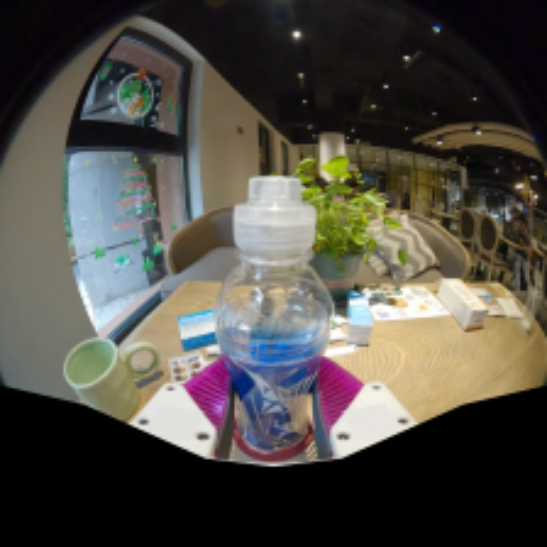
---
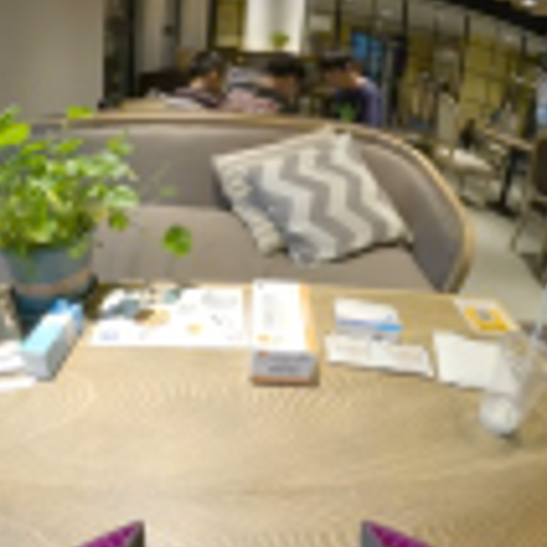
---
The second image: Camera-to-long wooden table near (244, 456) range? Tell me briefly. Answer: I'd say 429 mm.
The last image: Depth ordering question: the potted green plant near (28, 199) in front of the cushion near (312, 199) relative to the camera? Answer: Yes
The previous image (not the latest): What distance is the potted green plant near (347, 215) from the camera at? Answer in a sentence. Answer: The camera is 353 mm from the potted green plant near (347, 215).
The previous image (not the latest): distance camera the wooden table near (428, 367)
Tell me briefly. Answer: Depth: 243 mm.
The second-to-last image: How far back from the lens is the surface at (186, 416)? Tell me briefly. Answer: About 71 mm from the camera.
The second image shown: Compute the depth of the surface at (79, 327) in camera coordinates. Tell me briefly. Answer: Depth: 574 mm.
